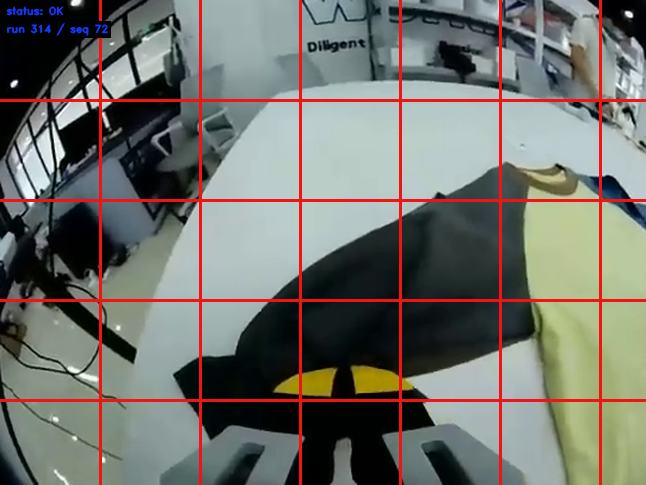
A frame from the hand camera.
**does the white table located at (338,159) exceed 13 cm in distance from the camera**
Yes

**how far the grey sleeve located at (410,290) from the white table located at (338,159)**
Approximately 21 cm

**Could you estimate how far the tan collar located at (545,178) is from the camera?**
Approximately 22 cm

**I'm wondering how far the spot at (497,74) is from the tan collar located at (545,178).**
Approximately 223 cm

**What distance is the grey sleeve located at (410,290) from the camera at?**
Approximately 14 cm

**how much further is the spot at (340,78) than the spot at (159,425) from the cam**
Approximately 191 cm

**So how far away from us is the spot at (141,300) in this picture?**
Approximately 118 cm

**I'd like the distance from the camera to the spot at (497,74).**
Approximately 145 cm

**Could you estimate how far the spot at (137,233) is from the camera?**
Approximately 151 cm

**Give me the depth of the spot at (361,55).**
Approximately 187 cm

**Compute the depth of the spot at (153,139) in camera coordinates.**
Approximately 141 cm

